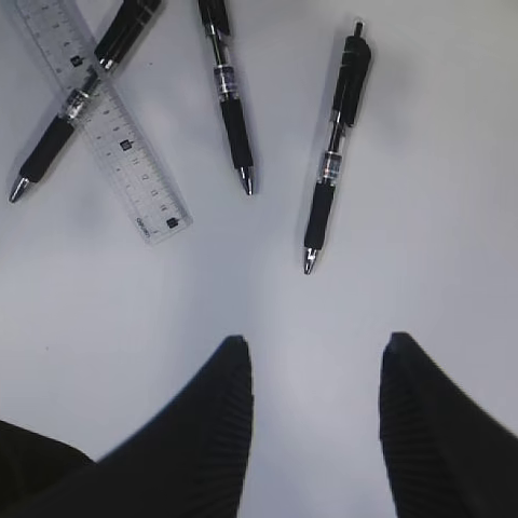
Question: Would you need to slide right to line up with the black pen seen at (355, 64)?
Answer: yep

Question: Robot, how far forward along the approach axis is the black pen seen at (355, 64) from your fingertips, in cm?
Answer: around 21.4 centimetres

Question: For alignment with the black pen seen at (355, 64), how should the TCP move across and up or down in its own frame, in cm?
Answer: right 2.8 centimetres; up 3.9 centimetres

